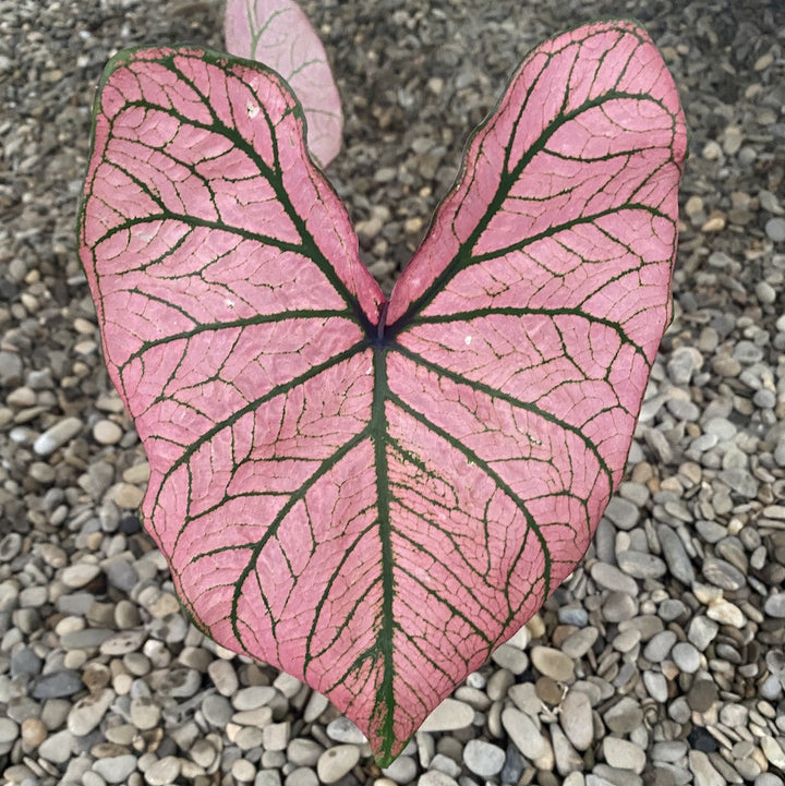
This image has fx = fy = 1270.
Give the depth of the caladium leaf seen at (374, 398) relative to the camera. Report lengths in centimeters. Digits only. 40.8
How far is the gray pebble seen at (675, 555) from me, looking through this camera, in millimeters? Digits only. 554
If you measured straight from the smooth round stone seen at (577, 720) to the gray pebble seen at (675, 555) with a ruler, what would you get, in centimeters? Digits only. 8.8
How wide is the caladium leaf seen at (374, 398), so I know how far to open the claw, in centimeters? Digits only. 21.9
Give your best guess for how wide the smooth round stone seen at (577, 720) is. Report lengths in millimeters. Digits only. 13
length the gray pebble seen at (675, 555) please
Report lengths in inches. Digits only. 1.1
